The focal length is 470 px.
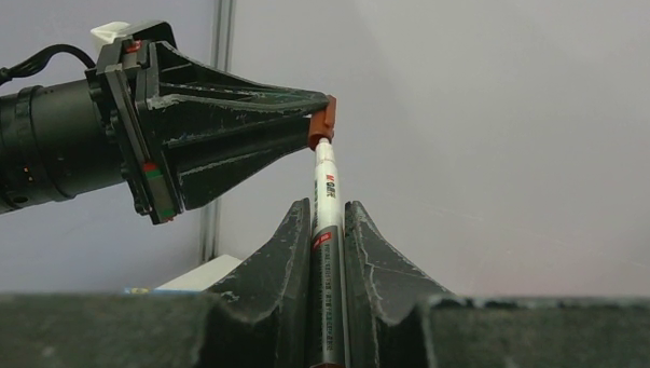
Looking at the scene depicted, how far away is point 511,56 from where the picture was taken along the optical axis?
0.69 m

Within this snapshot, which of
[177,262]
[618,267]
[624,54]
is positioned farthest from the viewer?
[177,262]

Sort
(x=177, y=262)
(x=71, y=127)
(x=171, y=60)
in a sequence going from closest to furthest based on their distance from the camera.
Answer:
(x=71, y=127), (x=171, y=60), (x=177, y=262)

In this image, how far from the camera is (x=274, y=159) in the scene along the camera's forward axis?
0.751 feet

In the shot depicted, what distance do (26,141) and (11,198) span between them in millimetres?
30

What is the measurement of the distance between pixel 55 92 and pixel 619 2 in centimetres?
68.6

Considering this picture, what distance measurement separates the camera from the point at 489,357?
32 millimetres

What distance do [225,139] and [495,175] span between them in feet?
2.01

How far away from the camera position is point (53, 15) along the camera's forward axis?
63.3 centimetres

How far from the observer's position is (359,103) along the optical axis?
82.4cm

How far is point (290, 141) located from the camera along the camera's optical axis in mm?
228

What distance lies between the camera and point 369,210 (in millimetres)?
862

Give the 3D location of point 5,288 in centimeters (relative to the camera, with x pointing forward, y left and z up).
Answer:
(69.3, 46.4, -15.1)

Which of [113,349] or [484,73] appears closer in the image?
[113,349]

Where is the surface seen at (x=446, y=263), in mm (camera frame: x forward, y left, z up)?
(812, -212, -137)

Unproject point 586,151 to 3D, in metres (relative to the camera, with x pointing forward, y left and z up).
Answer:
(0.670, -0.384, 0.048)

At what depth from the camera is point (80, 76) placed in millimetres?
694

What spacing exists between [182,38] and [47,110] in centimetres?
67.8

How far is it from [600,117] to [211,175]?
2.061 ft

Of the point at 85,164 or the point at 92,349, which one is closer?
the point at 92,349

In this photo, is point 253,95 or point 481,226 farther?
point 481,226

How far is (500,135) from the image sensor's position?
723 mm

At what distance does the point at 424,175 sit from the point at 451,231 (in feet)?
0.35
